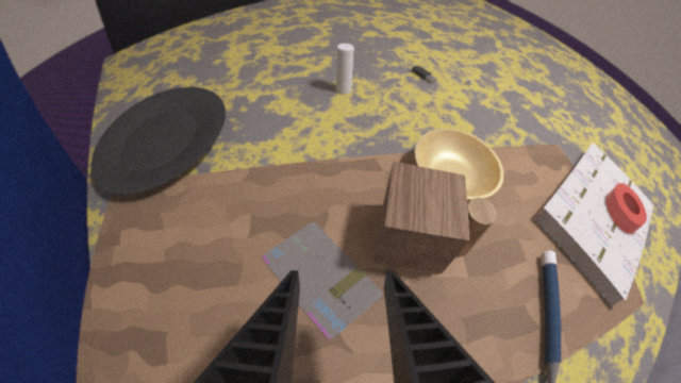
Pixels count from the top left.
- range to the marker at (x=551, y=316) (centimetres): 19
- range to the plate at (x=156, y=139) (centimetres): 31
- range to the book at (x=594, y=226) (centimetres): 23
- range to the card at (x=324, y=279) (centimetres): 22
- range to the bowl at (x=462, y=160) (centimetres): 30
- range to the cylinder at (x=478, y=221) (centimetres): 19
